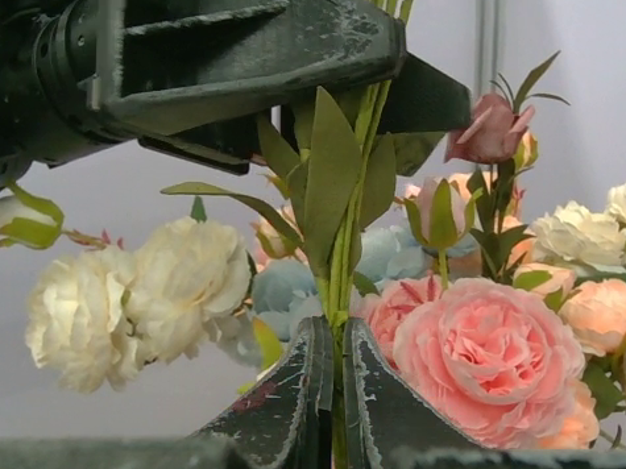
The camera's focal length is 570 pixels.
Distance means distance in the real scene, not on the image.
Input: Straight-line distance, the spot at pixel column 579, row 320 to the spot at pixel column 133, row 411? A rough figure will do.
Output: about 63 cm
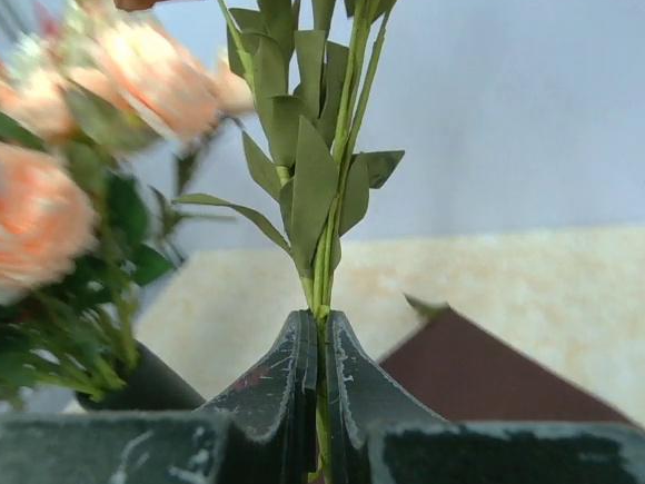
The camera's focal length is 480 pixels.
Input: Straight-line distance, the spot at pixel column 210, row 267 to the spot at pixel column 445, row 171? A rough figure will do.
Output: about 49 cm
